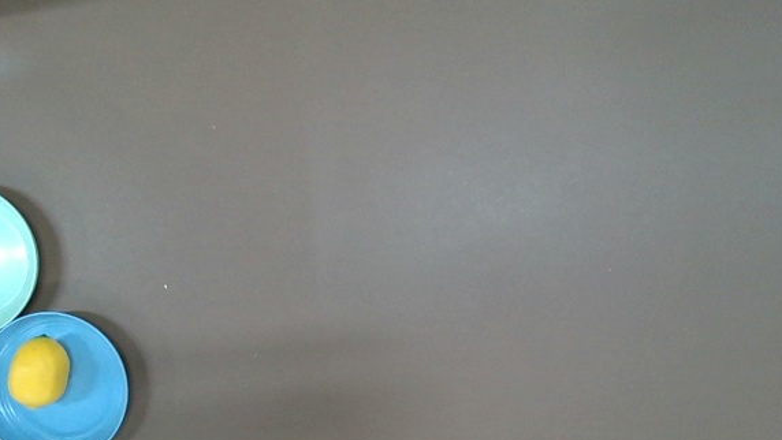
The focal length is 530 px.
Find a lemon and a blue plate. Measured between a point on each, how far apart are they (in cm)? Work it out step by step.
Lemon: at (40, 362), depth ≈ 63.2 cm
Blue plate: at (59, 433), depth ≈ 68.8 cm
Gap across the image ≈ 10.2 cm
Depth gap = 68.8 − 63.2 = 5.6 cm
Distance = √(gap across the image² + depth gap²) = √(10.2² + 5.6²) = 11.6 cm
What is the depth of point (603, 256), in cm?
64.6
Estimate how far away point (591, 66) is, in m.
0.63
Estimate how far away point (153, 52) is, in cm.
65.3
